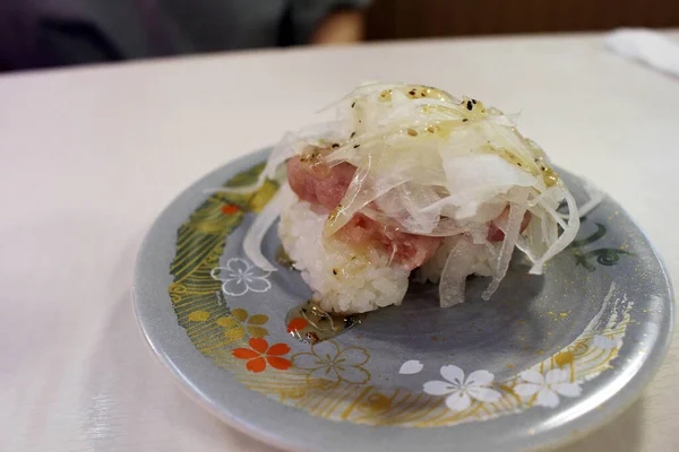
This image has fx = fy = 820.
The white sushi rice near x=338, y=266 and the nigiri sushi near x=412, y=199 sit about 25 mm from each other.
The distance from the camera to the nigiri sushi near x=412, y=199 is 209 mm.
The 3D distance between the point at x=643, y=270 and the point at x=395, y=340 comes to 63 mm.
